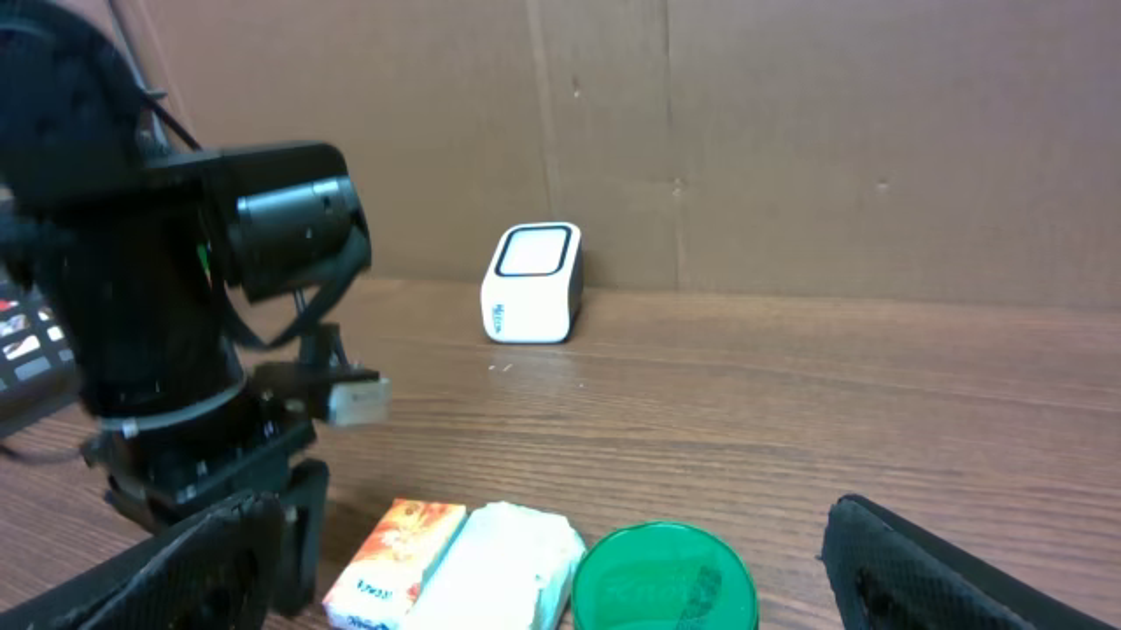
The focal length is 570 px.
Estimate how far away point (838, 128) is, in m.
0.513
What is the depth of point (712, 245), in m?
0.605
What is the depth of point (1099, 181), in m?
0.457
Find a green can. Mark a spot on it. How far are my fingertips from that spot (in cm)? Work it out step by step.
Where the fingertips would meet: pixel (553, 521), depth ≈ 9.5 cm
Green can: pixel (662, 580), depth ≈ 20.5 cm
Ahead = object depth - fingertip depth = 20.5 - 9.5 = 11.0 cm
Right of the fingertips ≈ 3.9 cm
Down from the fingertips ≈ 6.2 cm
Distance = √(ahead² + right² + down²) = √(11.0² + 3.9² + 6.2²) = 13.2 cm
